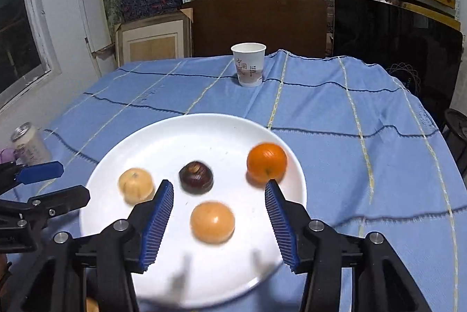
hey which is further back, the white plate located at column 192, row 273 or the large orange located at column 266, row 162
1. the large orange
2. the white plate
1
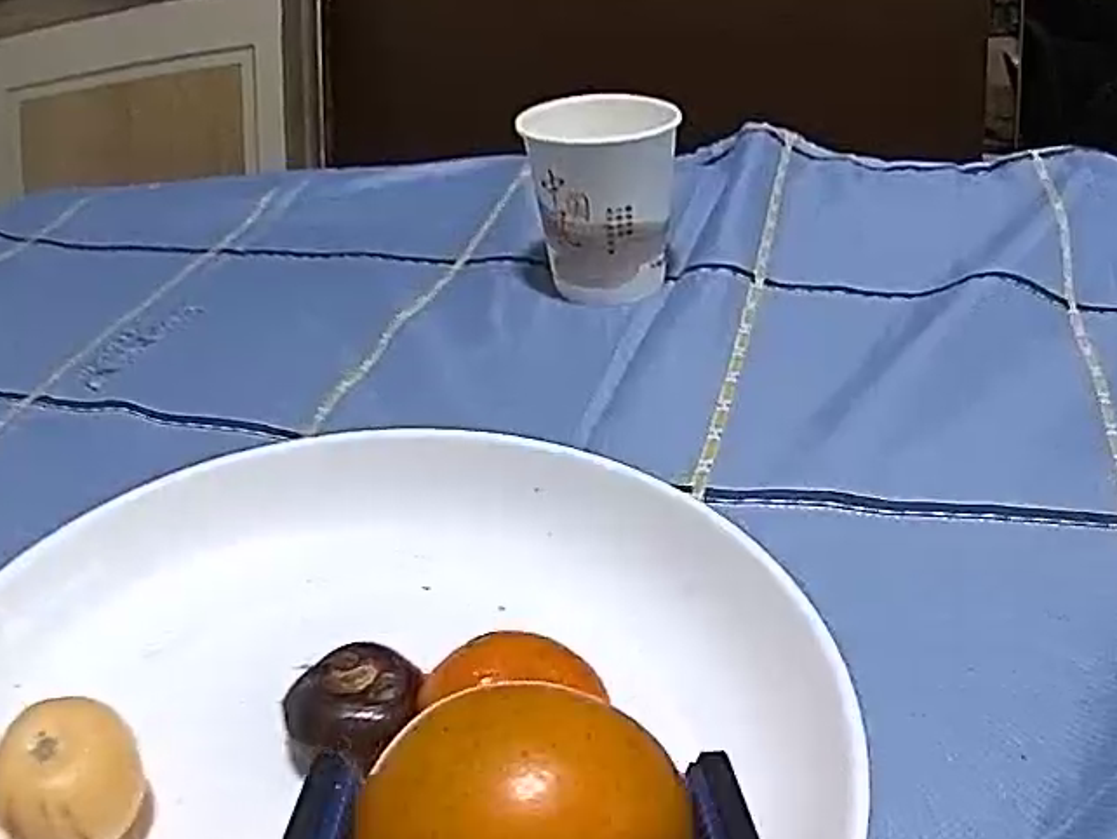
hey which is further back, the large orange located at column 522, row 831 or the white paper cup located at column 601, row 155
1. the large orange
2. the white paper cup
2
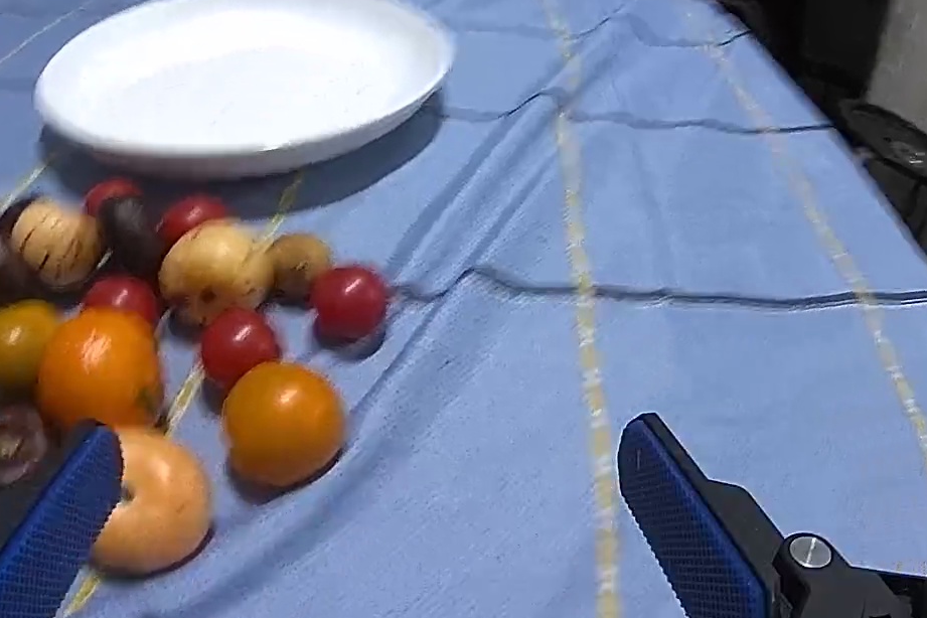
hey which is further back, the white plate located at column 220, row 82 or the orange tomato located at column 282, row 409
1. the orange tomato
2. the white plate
2
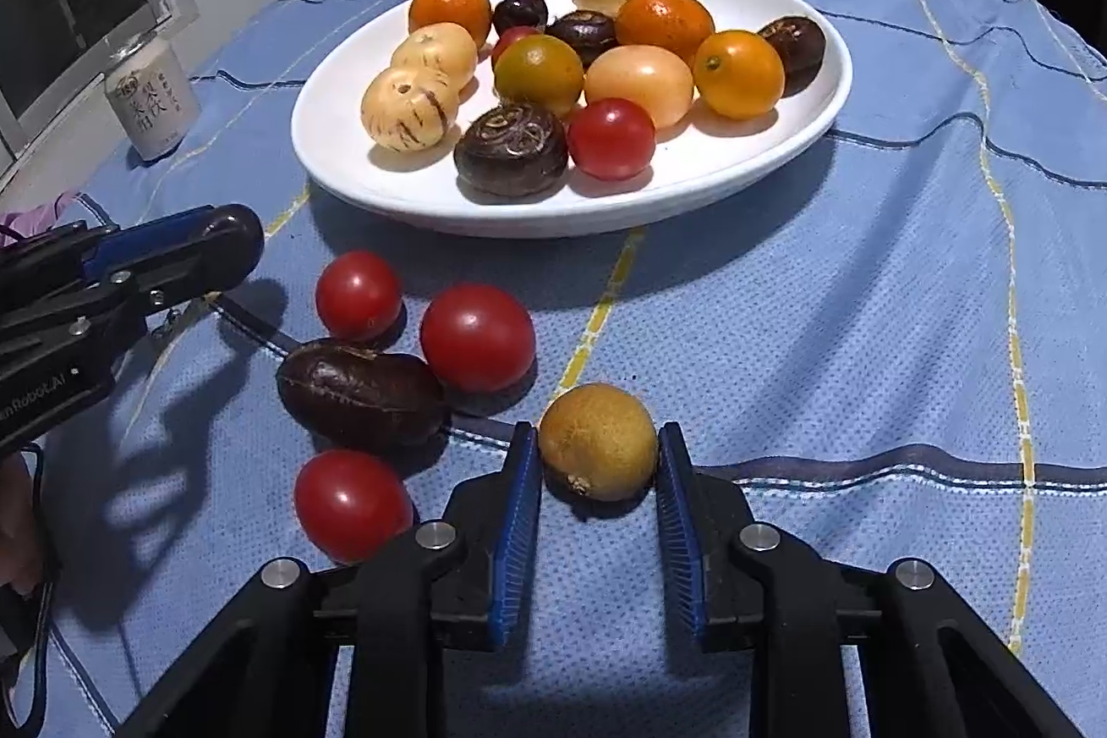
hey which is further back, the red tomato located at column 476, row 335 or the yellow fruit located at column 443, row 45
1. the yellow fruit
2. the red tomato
1
